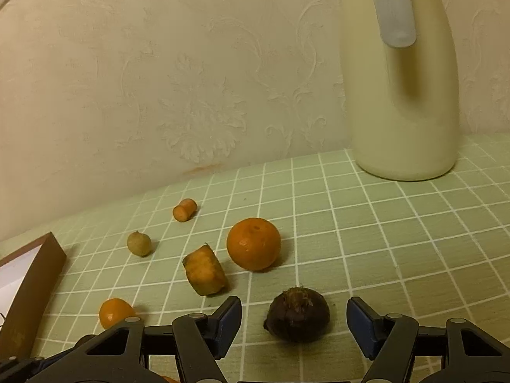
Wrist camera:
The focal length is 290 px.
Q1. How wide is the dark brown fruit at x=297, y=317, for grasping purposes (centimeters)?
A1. roughly 3.8 centimeters

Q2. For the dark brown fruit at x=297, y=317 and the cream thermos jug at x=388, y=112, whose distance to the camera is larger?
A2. the cream thermos jug

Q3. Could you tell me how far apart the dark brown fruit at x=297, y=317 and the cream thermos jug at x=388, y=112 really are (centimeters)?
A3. roughly 20.7 centimeters

